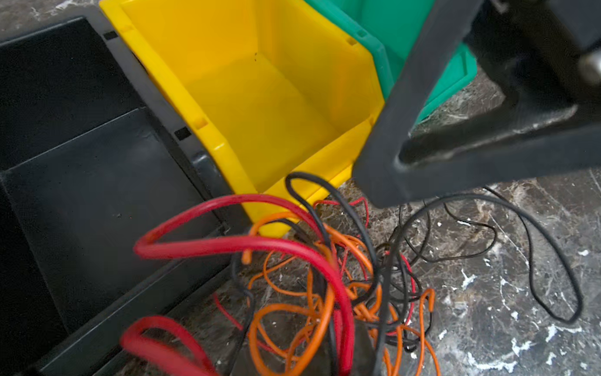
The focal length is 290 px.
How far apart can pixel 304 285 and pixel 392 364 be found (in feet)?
0.231

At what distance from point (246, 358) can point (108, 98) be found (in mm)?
206

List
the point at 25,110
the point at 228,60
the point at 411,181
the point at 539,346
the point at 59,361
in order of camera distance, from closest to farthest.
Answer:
the point at 411,181
the point at 59,361
the point at 539,346
the point at 25,110
the point at 228,60

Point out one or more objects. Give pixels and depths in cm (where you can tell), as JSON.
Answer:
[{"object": "black bin", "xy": [58, 183], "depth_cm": 23.3}, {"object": "yellow bin", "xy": [261, 93], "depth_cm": 27.5}, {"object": "cables", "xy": [330, 274]}]

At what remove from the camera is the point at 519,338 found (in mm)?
185

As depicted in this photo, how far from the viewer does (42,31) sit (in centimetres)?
19.4

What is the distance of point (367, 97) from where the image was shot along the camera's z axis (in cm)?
20.3

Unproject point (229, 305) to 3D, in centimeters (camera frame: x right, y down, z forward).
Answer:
(-4.3, 6.9, 19.8)

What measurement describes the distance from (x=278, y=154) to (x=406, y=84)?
0.587 ft

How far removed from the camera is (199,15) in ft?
0.788

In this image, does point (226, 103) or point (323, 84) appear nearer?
point (323, 84)

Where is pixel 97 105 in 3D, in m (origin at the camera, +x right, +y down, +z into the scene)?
(-0.152, -0.060, 0.243)

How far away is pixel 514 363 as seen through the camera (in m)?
0.179

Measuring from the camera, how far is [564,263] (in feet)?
0.665

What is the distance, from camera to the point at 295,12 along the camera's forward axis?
21.9 cm

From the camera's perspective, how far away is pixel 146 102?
0.553 feet

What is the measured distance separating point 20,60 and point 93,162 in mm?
71

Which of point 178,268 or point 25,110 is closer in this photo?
point 178,268
